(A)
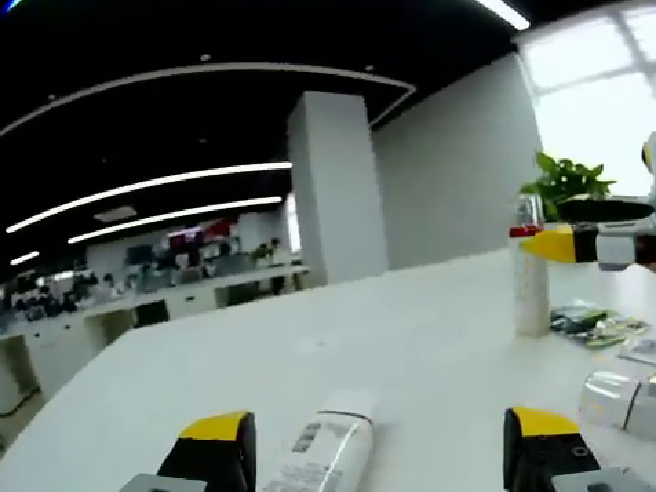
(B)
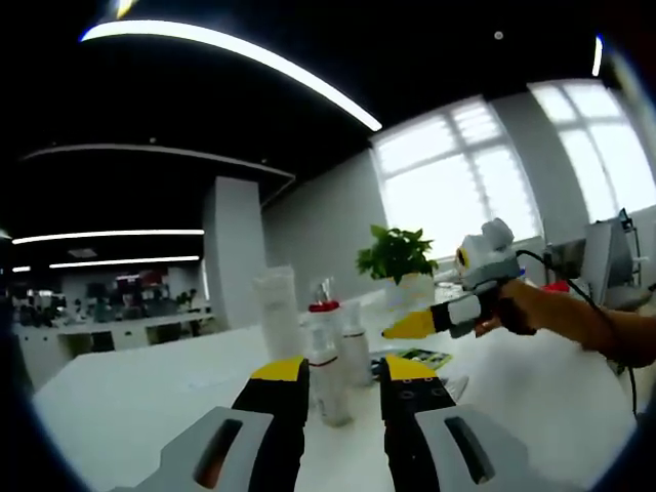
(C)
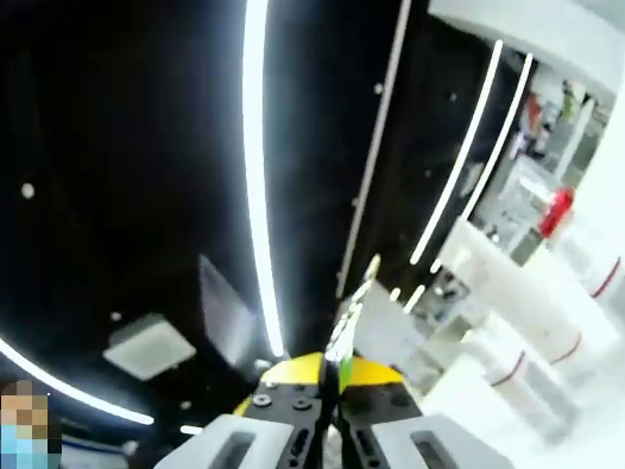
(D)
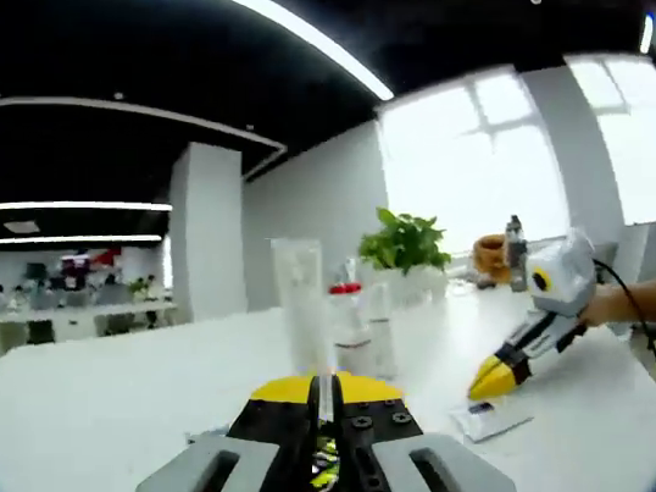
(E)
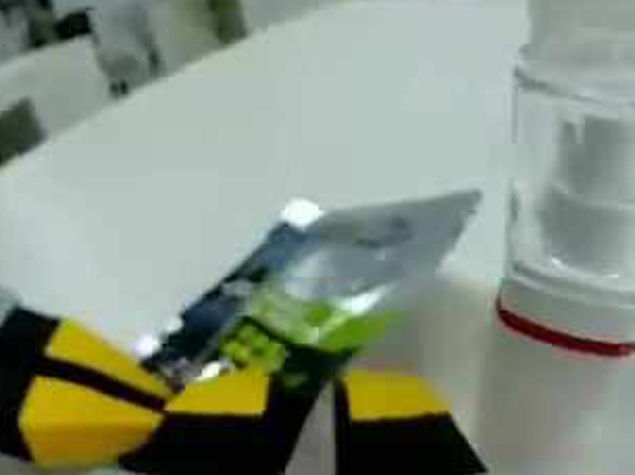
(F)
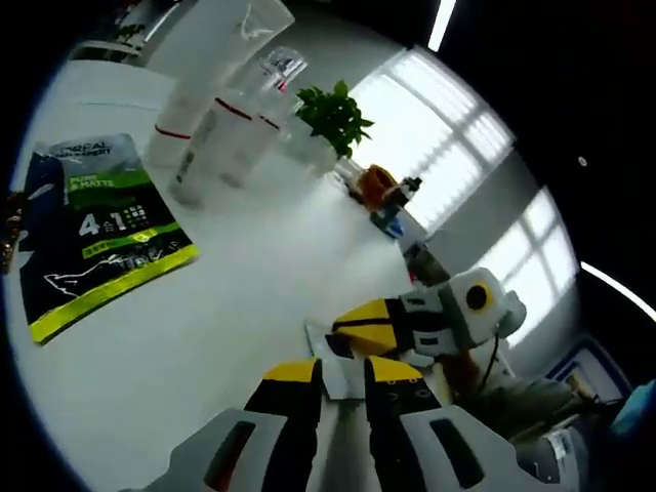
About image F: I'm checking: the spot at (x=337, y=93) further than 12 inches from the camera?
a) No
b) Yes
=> b) Yes
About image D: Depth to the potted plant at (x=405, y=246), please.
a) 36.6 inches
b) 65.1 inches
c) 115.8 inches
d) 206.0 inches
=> a) 36.6 inches
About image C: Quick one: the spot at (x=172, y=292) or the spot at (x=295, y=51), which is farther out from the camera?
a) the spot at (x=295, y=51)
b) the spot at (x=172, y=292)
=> b) the spot at (x=172, y=292)
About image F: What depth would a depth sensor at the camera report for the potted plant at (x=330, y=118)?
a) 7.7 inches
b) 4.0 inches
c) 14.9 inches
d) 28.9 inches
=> d) 28.9 inches
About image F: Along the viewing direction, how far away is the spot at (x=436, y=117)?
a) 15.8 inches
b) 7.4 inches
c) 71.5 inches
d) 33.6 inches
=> c) 71.5 inches
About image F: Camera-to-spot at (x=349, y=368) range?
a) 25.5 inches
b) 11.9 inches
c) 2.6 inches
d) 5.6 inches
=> d) 5.6 inches
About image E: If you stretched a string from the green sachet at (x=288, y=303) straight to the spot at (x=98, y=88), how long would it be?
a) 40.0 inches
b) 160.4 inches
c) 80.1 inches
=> c) 80.1 inches
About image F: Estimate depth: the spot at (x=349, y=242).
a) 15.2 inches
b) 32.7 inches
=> a) 15.2 inches
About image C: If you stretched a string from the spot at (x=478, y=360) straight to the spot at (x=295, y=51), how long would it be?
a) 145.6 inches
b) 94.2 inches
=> b) 94.2 inches
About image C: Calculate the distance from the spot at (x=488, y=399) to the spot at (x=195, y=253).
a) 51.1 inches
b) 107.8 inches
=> b) 107.8 inches
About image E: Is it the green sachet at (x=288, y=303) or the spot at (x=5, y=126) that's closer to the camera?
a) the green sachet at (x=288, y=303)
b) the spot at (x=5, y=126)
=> a) the green sachet at (x=288, y=303)
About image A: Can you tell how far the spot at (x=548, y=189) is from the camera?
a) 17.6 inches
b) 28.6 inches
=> b) 28.6 inches
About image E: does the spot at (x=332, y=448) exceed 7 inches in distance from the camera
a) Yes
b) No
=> b) No
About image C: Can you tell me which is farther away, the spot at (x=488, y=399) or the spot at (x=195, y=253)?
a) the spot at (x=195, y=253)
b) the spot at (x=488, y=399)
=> a) the spot at (x=195, y=253)
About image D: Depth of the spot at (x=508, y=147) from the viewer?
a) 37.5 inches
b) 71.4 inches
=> b) 71.4 inches
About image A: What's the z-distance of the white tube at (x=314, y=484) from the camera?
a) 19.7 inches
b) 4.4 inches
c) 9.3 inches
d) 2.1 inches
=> b) 4.4 inches
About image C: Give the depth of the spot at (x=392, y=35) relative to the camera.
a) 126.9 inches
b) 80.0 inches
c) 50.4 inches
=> b) 80.0 inches
